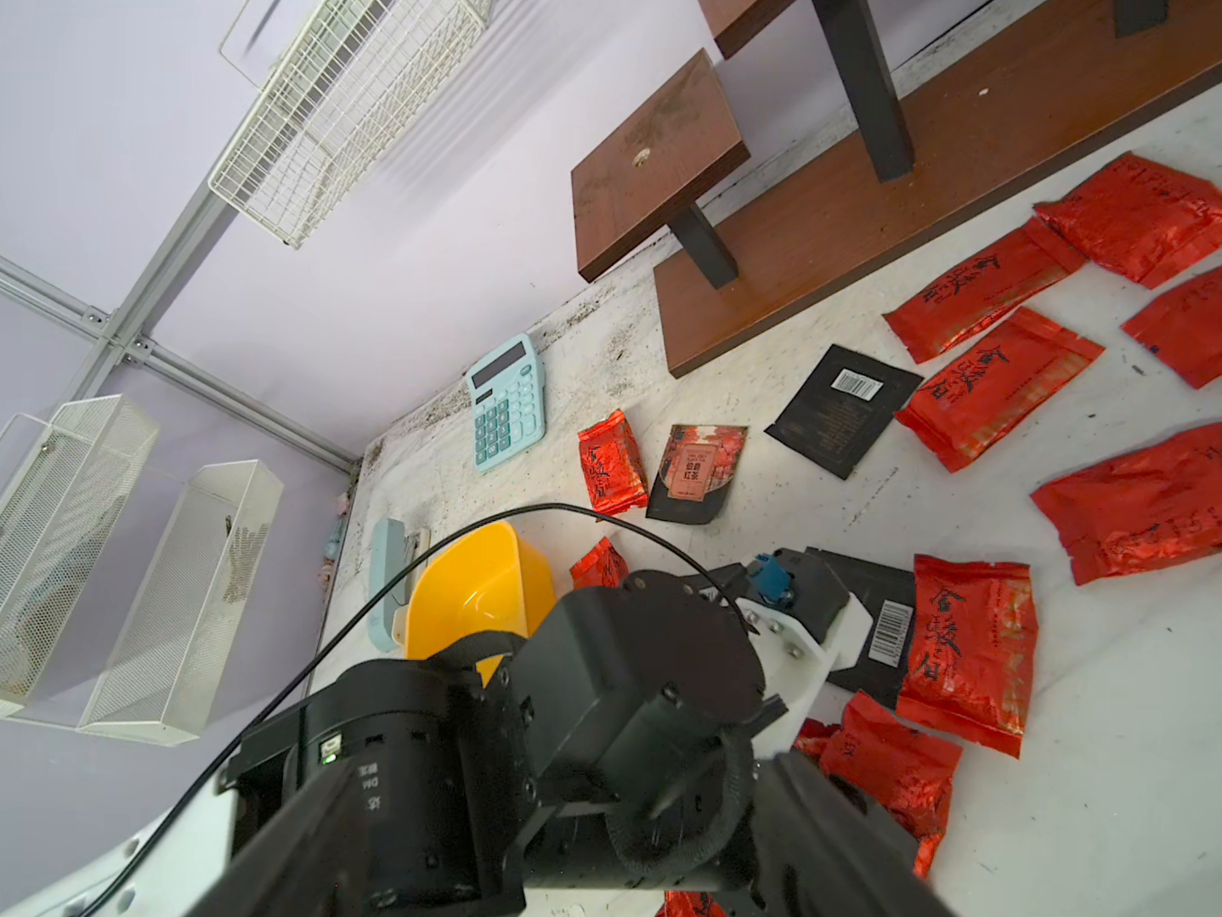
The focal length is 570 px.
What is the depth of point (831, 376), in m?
0.458
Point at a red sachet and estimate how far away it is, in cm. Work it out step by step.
Pixel: (1146, 216)
Endpoints: (1112, 160), (1179, 272)
Span in pixels = sqrt((1179 - 1112)^2 + (272 - 160)^2) = 131 px
Actual span ≈ 8.0 cm
Depth = focal length * actual span / span in pixels = 570 * 8.0 / 131 = 34.8 cm
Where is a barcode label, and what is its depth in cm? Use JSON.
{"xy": [891, 627], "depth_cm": 35.4}
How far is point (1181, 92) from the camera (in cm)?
36.6
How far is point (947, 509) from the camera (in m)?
0.366
